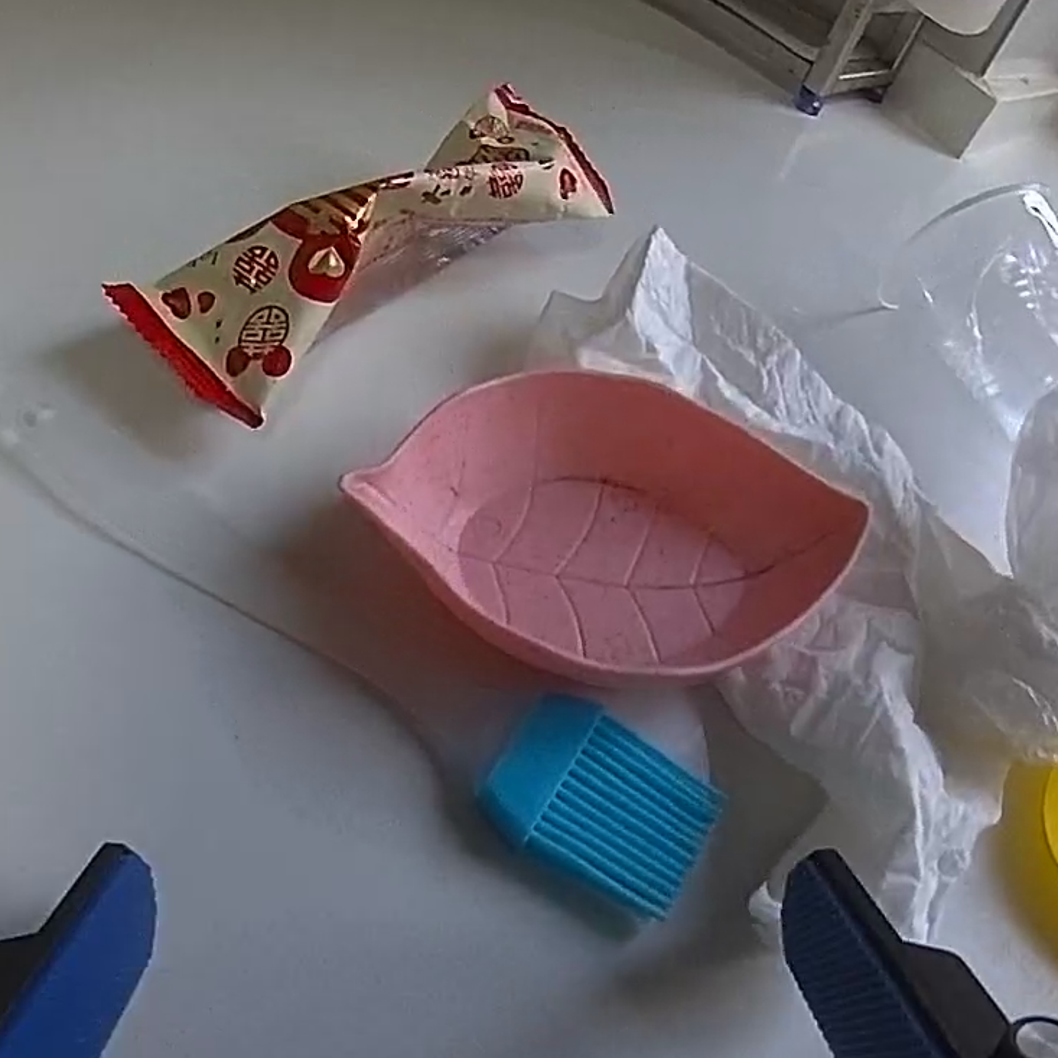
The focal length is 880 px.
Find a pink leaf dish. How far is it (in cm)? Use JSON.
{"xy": [595, 520], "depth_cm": 17.5}
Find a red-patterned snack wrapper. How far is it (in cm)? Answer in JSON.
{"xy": [241, 312], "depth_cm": 16.6}
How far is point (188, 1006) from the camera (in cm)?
12.2
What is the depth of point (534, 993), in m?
0.134
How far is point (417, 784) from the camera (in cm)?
14.7
